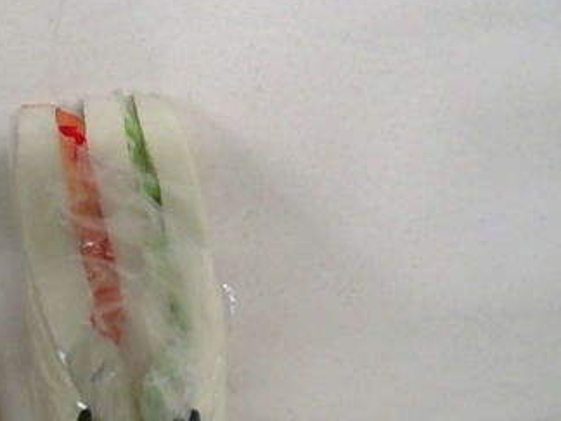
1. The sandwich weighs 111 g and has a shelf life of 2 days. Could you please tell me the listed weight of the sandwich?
111 g.
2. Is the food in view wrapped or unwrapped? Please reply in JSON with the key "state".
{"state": "wrapped"}
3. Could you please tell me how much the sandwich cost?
Can't tell from the photo.
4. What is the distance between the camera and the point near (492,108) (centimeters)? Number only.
23.1
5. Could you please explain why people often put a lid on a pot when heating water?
A lid traps heat and steam, so the water boils faster and uses less energy.
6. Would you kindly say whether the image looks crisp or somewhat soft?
Somewhat soft.
